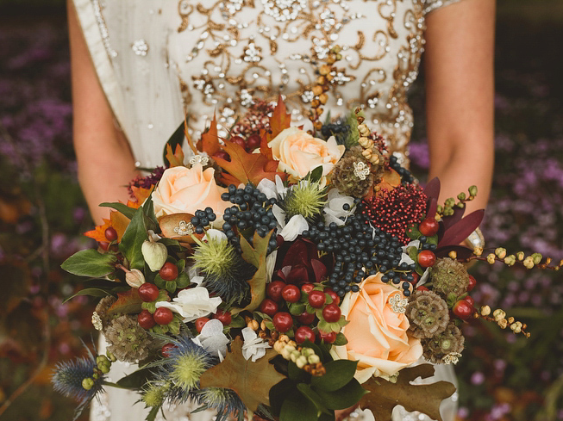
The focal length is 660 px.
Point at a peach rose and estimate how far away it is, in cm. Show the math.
Location: (377, 331)
Opposite edges: (370, 276), (384, 376)
Apparent size = sqrt((384 - 370)**2 + (376 - 276)**2) = 101 px
Real size ~ 7.5 cm
Depth = focal length * real size / apparent size = 660 * 7.5 / 101 = 49.0 cm
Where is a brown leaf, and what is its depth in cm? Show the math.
Location: (404, 396)
Opposite edges: (359, 405), (453, 385)
Apparent size = sqrt((453 - 359)**2 + (405 - 385)**2) = 96 px
Real size ~ 7.6 cm
Depth = focal length * real size / apparent size = 660 * 7.6 / 96 = 52.2 cm
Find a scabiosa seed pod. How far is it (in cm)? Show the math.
Location: (427, 314)
Opposite edges: (425, 289), (428, 337)
Apparent size = sqrt((428 - 425)**2 + (337 - 289)**2) = 48 px
Real size ~ 3.5 cm
Depth = focal length * real size / apparent size = 660 * 3.5 / 48 = 48.1 cm
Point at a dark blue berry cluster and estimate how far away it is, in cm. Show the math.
Location: (360, 254)
Opposite edges: (307, 230), (413, 277)
Apparent size = sqrt((413 - 307)**2 + (277 - 230)**2) = 116 px
Real size ~ 8.8 cm
Depth = focal length * real size / apparent size = 660 * 8.8 / 116 = 50.1 cm
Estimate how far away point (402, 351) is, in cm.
50.0
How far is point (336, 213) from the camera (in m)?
0.51
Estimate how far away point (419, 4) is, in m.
0.78
